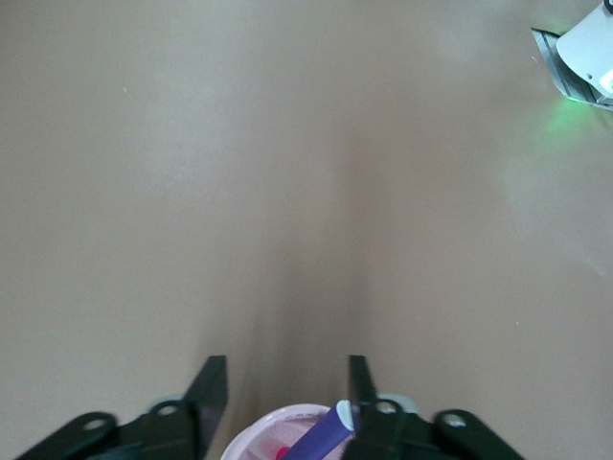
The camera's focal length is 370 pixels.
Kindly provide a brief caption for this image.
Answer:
Gripper above a container holding a purple cylinder
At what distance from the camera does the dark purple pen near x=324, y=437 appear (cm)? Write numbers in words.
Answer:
nineteen centimetres
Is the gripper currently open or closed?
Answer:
The gripper is open.
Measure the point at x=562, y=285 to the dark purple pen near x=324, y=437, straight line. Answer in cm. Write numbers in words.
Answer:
thirty-six centimetres
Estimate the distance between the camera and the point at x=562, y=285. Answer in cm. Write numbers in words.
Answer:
forty-one centimetres
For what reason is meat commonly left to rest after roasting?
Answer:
Resting helps the meat retain its juices when it is carved.
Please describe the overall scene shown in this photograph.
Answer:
The photograph looks onto a plain, smooth, beige-grey surface that fills most of the view. Two black gripper fingers reach in from the bottom edge, with a pale, round-rimmed container and a purple cylindrical object between them. In the upper right corner, a white object on a grey base casts a green glow on the surface.
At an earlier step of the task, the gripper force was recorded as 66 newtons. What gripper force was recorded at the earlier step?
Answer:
The recorded gripper force was 66 newtons.
